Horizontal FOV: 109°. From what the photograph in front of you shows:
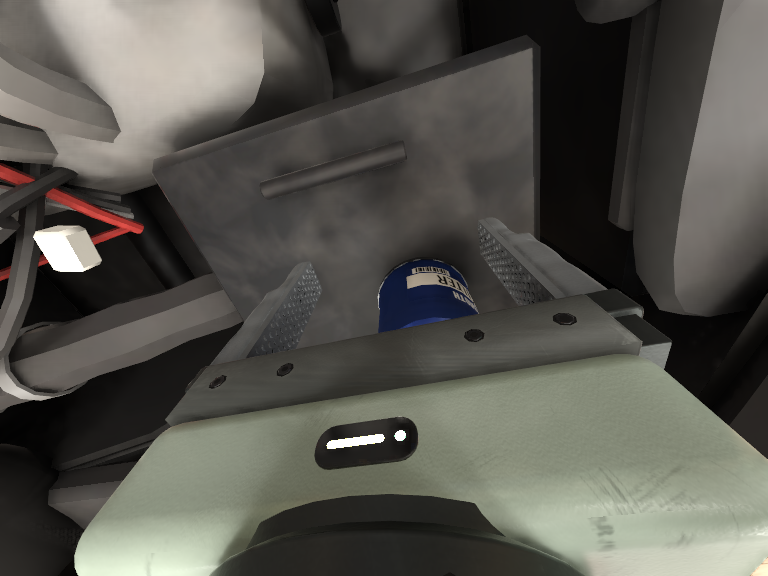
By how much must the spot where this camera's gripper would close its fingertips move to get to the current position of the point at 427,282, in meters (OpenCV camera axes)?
(0.023, 0.016, 0.006)

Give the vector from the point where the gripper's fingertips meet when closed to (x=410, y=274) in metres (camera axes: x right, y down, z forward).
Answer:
(0.013, 0.010, 0.023)

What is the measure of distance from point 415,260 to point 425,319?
74 mm

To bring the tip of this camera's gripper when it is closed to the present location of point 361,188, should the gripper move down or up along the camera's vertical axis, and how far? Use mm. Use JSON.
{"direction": "up", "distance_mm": 52}

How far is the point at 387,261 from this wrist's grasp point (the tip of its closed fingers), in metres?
0.04

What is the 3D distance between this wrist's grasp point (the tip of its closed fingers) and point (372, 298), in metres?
0.07

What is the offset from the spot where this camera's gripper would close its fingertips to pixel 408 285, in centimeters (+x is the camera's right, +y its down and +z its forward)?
(1.0, 1.9, 0.9)

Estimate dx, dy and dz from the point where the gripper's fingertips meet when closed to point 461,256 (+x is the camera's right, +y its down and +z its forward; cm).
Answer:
(5.6, -0.5, 4.1)

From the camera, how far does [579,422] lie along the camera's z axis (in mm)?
43

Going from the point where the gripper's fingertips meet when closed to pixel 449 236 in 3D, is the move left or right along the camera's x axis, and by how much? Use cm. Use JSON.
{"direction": "right", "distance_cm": 4.5}

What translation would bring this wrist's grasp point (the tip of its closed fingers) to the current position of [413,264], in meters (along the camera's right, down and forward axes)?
(0.017, 0.002, 0.036)

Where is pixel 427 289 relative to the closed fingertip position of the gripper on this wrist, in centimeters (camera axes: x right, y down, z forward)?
(2.2, 2.1, -0.2)

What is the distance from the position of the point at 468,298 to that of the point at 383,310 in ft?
0.20

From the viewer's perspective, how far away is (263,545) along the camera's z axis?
0.114ft

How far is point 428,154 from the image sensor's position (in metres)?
0.19

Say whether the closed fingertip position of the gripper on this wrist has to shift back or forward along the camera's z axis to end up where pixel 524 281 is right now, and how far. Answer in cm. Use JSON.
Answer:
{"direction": "back", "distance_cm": 7.2}

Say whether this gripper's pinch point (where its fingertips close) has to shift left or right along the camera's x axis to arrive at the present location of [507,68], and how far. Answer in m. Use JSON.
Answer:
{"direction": "right", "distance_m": 0.067}

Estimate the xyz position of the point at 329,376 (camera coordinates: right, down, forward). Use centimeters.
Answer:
(-1.3, 2.2, 6.8)

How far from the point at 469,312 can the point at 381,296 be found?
8.0cm

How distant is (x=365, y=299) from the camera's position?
0.25 m
